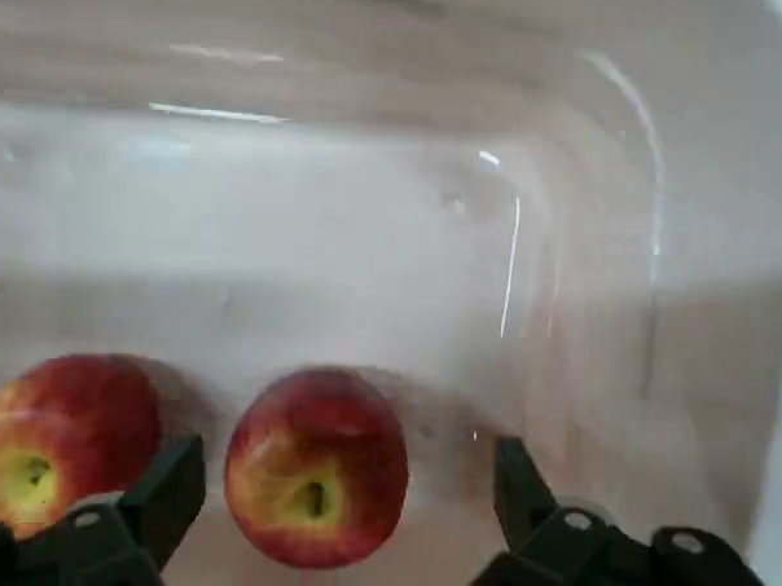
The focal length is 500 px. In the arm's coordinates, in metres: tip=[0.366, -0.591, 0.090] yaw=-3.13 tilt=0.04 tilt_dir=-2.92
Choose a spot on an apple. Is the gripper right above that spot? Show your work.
Apple: at (317, 459)
Spot straight below the gripper: (355, 402)
Offset right in the image ≈ -0.013 m
Offset up in the image ≈ -0.017 m
Image right, in the arm's axes = (cos(yaw), sin(yaw)) = (cos(-3.13), sin(-3.13)) = (-1.000, -0.012)
Image up, in the arm's axes = (-sin(yaw), cos(yaw)) = (0.012, -1.000)
Move = offset right · image right + offset up · image up = -0.013 · (-1.000, -0.012) + (-0.017) · (0.012, -1.000) = (0.013, 0.017) m
New position = tip + move = (0.366, -0.591) + (0.013, 0.017) = (0.379, -0.574) m
Length of the move = √(0.013² + 0.017²) = 0.021 m
Lined up (within 0.02 m)? 0.021 ≥ 0.02, so no
